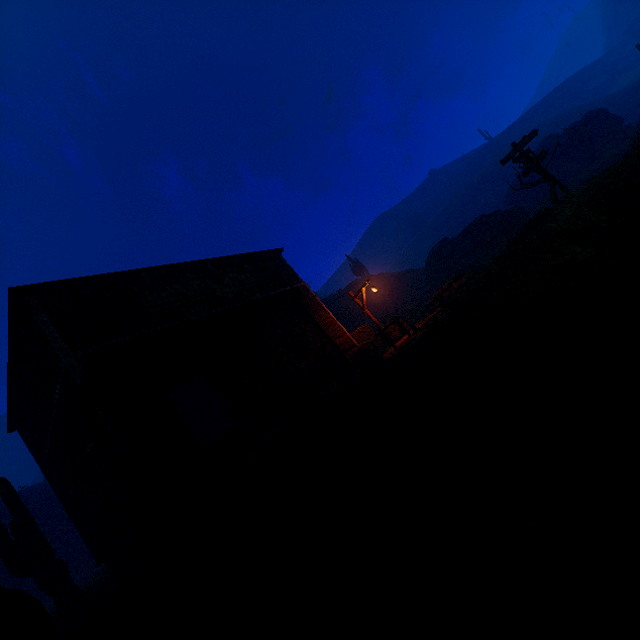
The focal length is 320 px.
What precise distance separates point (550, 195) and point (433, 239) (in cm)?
4792

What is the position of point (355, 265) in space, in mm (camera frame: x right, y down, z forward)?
(4566, -6842, 40390)

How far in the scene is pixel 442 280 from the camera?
2890 cm

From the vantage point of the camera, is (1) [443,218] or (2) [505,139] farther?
(2) [505,139]

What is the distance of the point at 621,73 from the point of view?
7177cm

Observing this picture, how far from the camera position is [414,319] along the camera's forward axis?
2247 centimetres

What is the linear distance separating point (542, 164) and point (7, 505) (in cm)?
4911

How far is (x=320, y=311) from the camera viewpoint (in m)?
15.1

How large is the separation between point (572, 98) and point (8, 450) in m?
152

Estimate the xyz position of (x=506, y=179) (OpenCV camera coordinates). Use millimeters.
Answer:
(30884, -23383, 53238)

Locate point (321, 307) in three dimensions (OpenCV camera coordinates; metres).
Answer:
(0.10, -0.63, 15.34)

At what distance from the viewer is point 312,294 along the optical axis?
15574 millimetres

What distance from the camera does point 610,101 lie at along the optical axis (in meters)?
50.3

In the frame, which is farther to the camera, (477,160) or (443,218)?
(477,160)

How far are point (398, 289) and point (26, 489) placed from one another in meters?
42.2

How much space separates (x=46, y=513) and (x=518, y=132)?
10261 centimetres

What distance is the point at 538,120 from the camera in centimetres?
7459

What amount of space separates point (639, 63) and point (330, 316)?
105 m

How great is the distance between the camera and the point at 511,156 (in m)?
14.0

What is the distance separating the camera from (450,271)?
90.8 feet
